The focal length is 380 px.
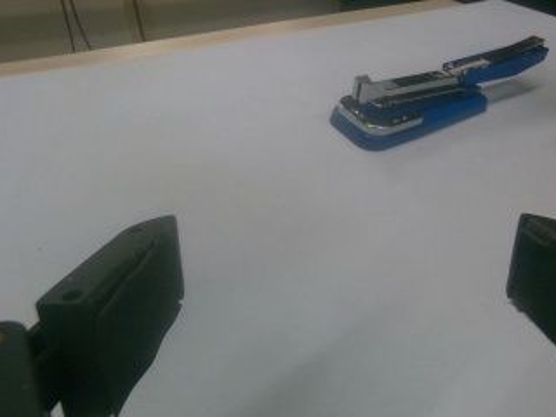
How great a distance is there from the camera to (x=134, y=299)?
0.242 feet

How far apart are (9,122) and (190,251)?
195 millimetres

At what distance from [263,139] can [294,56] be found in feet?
0.514

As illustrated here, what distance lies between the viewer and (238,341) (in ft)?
0.528

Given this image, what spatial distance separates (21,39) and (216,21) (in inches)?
25.71

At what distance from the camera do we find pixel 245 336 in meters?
0.163

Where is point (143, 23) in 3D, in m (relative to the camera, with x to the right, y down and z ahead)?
(-0.473, -0.654, 1.366)

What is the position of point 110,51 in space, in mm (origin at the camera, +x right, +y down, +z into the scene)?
(-192, -181, 448)

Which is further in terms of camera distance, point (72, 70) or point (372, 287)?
point (72, 70)

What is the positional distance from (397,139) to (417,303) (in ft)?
0.431

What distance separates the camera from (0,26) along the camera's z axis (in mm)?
1152

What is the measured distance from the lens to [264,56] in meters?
0.384

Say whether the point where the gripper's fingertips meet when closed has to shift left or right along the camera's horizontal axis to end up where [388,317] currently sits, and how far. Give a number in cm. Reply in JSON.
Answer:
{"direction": "right", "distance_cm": 3.2}

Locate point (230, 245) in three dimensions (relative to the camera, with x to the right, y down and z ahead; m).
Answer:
(-0.025, 0.020, 0.200)

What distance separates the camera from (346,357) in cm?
15.5

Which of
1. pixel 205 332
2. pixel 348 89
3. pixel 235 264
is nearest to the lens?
pixel 205 332

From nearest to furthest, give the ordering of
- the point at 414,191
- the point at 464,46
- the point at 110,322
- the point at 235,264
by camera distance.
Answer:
the point at 110,322 → the point at 235,264 → the point at 414,191 → the point at 464,46

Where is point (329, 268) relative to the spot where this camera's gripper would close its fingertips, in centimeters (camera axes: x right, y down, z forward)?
(0.8, 2.3, 7.6)

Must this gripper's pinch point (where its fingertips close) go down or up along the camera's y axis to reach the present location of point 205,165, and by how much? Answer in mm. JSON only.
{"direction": "up", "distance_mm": 35}

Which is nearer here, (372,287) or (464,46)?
(372,287)

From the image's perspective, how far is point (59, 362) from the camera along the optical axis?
63 millimetres

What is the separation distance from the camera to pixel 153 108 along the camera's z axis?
0.306 metres

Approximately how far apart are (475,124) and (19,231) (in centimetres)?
31.6

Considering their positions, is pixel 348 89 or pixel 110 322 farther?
pixel 348 89

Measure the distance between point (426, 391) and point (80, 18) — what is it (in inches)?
57.98

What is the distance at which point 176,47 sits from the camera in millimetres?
457

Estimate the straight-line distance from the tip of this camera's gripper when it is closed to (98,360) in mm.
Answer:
70
